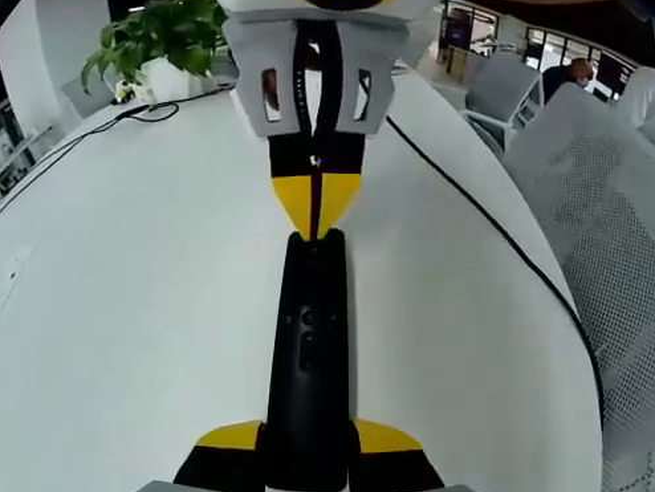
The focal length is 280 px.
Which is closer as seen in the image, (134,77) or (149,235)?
(149,235)

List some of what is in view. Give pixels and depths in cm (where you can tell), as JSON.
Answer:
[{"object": "white table", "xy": [110, 341], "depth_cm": 14.3}, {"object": "mesh chair", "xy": [634, 261]}, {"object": "black cable", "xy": [499, 228]}, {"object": "potted plant", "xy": [166, 36]}, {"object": "black remote control", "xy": [308, 361], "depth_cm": 13.9}]

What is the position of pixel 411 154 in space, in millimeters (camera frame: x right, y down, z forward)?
(98, -108, 306)

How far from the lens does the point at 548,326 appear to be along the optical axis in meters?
0.155

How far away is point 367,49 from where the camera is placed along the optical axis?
11.5 cm

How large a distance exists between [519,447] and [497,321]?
8.6 centimetres

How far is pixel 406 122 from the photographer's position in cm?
37.6

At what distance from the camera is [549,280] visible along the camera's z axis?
7.24 inches

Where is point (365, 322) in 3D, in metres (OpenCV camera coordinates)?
(0.023, 0.045, 0.161)

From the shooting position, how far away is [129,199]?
0.258m

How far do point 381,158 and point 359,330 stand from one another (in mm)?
204

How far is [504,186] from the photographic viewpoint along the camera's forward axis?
0.275 m

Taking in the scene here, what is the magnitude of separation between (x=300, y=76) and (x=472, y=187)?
221 mm

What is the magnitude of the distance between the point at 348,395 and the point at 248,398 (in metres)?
0.053

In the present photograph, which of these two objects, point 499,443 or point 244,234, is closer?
point 499,443

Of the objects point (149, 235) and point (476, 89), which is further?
point (476, 89)

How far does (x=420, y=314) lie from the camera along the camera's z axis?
0.164 m

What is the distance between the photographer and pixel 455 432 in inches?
4.44
